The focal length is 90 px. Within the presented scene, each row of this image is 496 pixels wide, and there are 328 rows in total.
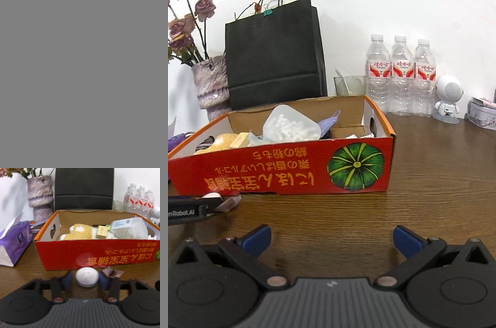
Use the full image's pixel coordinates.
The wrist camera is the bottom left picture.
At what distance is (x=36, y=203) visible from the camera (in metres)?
0.356

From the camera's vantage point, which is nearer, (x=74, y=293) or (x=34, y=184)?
(x=74, y=293)

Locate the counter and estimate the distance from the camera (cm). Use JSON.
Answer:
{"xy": [19, 278], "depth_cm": 16.2}

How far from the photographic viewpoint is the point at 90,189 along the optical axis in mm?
336

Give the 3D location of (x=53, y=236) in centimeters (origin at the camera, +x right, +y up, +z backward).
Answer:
(-7.6, 3.1, -25.0)

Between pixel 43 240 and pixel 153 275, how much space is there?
0.255m

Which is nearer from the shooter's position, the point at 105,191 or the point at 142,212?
the point at 105,191

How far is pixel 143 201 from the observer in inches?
14.89

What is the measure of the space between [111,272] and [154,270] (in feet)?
0.388

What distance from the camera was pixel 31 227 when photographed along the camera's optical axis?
38.2 cm

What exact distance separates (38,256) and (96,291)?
0.166m

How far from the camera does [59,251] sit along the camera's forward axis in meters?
0.150

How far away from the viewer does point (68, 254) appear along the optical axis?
15.5 centimetres

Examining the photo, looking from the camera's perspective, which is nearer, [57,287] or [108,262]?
[57,287]

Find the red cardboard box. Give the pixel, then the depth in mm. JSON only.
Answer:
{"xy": [98, 254], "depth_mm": 158}

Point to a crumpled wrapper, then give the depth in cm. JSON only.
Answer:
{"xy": [112, 273], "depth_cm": 16.3}

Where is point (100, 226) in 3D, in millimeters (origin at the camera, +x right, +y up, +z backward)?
(47, 50, -205)

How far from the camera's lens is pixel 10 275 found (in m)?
0.168

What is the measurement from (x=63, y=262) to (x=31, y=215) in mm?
511

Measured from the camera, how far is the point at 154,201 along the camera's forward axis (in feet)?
1.329

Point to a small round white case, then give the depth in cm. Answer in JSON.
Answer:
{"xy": [86, 276], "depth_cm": 14.2}
